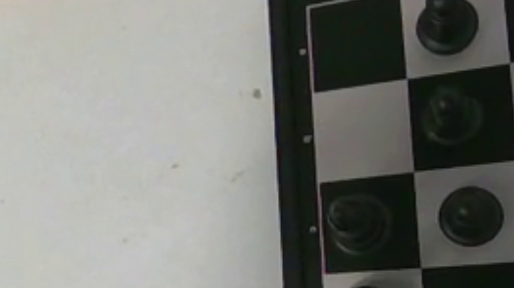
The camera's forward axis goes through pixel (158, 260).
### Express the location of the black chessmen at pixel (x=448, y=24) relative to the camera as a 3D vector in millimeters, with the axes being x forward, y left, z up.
(266, -101, 82)

